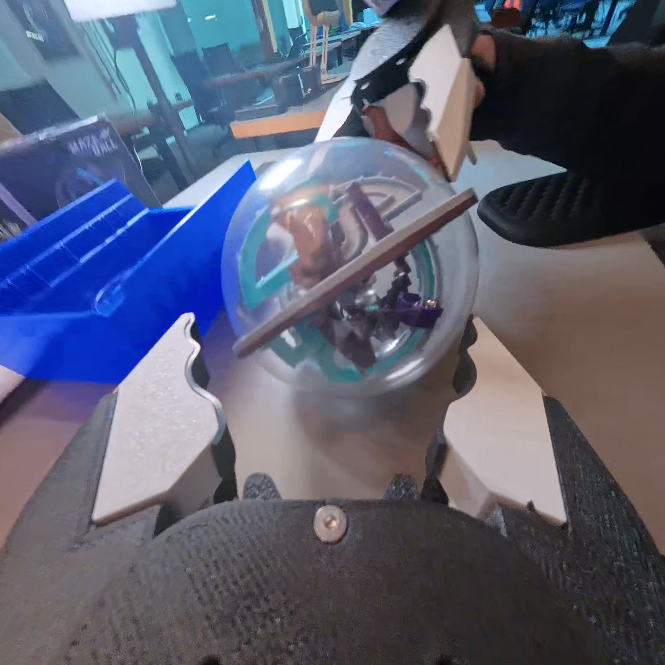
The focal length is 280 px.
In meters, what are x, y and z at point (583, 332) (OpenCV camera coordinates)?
(0.197, 0.000, 0.219)

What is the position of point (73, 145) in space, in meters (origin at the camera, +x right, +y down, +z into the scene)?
(-0.327, -0.235, 0.352)

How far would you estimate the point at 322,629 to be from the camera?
0.04 metres

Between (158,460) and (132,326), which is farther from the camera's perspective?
(132,326)

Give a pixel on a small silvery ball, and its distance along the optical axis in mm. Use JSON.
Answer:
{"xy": [367, 298], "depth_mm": 121}

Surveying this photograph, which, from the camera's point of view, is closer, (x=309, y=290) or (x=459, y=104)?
(x=309, y=290)

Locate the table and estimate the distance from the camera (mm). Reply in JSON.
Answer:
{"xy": [539, 360], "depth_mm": 210}

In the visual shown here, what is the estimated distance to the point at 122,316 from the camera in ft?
0.64

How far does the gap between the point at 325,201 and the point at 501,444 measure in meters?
0.11

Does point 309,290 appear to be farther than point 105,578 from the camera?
Yes

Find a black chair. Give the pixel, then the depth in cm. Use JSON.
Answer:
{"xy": [539, 212], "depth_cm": 30.6}

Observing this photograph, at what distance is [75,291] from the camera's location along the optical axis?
340mm

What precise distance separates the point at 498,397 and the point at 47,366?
360 mm

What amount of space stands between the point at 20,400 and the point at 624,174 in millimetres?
636

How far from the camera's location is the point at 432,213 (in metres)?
0.10

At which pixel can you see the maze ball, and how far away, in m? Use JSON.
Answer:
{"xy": [349, 266], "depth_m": 0.101}

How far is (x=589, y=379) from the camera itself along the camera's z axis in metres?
0.19

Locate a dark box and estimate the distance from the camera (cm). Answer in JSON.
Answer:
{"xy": [54, 162], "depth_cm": 33.9}

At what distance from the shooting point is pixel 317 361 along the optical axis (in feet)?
0.43

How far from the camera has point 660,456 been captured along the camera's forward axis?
0.16 metres

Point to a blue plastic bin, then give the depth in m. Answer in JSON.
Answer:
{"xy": [108, 269], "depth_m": 0.378}

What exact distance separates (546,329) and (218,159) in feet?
13.86

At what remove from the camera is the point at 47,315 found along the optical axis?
0.18m
